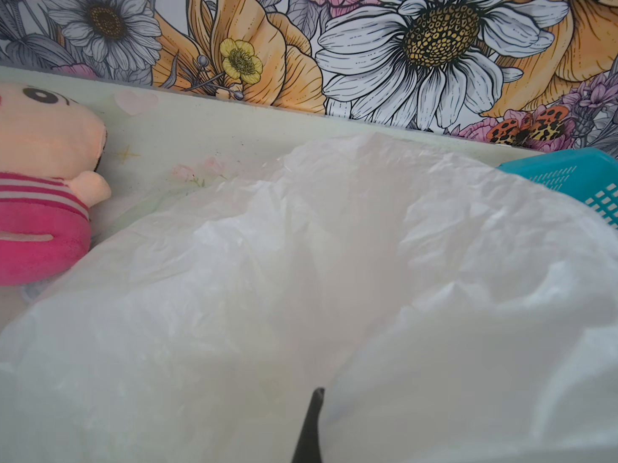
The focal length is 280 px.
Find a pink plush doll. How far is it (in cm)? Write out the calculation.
Location: (20, 141)
Endpoints: (22, 84), (22, 283)
Size in pixels = 283 - 84 = 199 px
True size ≈ 16.7 cm
Distance = focal length × true size / size in pixels = 280 × 16.7 / 199 = 23.5 cm
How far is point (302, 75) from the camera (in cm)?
43.9
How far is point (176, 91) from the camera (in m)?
0.444
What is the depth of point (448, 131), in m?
0.543
